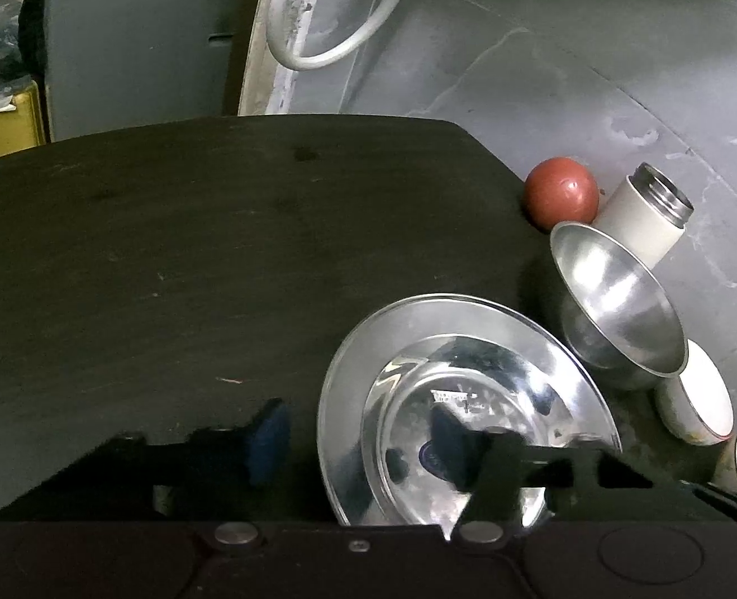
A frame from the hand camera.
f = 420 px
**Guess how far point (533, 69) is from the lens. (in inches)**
Close to 14.1 inches.

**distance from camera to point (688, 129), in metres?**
That's 0.253 metres.

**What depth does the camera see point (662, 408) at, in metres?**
About 0.239 metres.

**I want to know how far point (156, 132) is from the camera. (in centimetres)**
Looks like 26.7 centimetres.

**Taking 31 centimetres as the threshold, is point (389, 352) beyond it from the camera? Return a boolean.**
false

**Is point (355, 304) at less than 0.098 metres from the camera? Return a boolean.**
false

